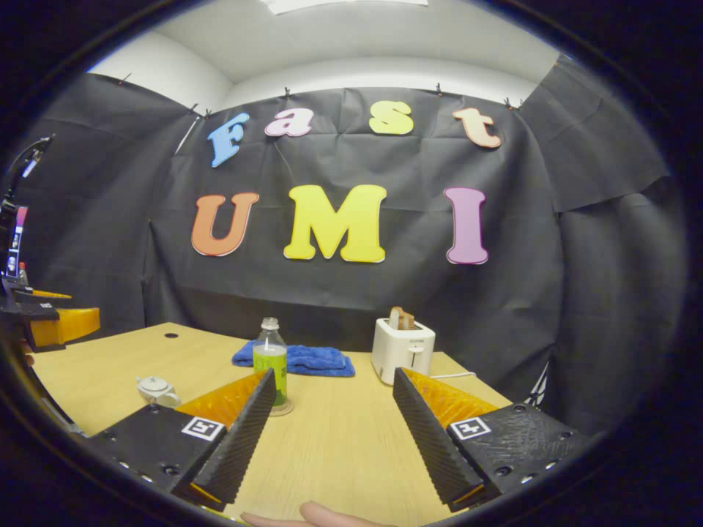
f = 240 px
Q1. Which is closest to the camera between the spot at pixel (522, 195) and the spot at pixel (162, 279)?
A1. spot at pixel (522, 195)

Q2. How far does the camera sit from the spot at pixel (376, 271) (millimeters)? Leave out the unit.
A2. 744

Q3. Estimate the camera's range to the spot at pixel (514, 203). In millimeters, please. Leave out the unit.
A3. 674

Q4. distance the spot at pixel (162, 279) and the spot at pixel (514, 203)
In millimeters, please. Leave out the unit.
A4. 1583

